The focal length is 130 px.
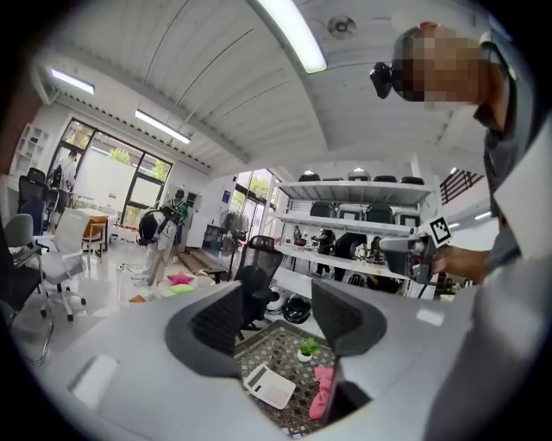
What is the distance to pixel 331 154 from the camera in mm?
2012

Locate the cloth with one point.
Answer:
(323,389)

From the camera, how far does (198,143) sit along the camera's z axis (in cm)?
265.0

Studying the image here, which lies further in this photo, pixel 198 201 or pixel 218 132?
pixel 198 201

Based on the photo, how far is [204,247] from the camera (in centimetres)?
385.7

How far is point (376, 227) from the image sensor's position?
1041 millimetres

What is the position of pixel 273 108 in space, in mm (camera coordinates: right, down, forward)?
(-51, -1606, 1549)

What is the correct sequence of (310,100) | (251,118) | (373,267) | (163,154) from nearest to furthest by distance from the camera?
(373,267) < (310,100) < (251,118) < (163,154)

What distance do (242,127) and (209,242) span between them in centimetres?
361.1

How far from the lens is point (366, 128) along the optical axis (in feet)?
4.83

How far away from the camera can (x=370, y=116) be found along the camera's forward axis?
124.9 cm

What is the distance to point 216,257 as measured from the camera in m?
3.17

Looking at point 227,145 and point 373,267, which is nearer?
point 373,267

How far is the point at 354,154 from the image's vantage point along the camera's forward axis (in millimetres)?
1814

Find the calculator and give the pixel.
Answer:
(269, 386)

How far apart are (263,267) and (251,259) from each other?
7.06 inches

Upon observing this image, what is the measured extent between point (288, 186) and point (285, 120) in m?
1.12

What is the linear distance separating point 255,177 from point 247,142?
3.98 metres

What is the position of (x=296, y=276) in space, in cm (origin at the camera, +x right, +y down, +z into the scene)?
(26.7, 82.6, 174.6)
